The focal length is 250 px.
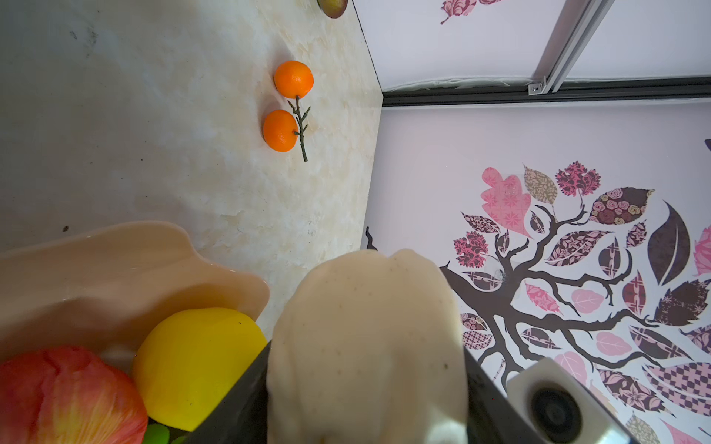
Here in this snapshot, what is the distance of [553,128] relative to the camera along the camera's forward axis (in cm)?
62.4

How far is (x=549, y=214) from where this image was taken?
23.10 inches

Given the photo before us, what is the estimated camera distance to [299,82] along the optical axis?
0.276m

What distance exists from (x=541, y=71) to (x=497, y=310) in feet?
1.830

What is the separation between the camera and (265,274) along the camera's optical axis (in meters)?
0.304

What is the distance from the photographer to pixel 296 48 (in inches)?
12.55

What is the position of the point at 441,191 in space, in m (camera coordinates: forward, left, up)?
(0.676, -0.221, 0.050)

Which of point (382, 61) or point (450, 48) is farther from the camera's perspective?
point (382, 61)

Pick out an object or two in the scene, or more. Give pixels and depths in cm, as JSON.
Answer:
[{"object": "cream pear", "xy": [366, 337], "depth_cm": 6.4}, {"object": "lemon", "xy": [196, 365], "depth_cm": 14.0}]

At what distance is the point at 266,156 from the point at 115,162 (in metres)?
0.140

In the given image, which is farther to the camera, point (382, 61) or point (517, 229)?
point (382, 61)

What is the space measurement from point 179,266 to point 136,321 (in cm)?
4.8

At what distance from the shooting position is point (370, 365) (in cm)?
6.2

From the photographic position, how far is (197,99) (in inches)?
8.04

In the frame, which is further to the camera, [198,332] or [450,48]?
[450,48]

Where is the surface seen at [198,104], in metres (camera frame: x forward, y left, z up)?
(0.205, 0.134, 0.083)

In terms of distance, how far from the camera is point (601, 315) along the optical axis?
0.519 m

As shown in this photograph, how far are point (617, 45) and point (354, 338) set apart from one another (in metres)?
0.776
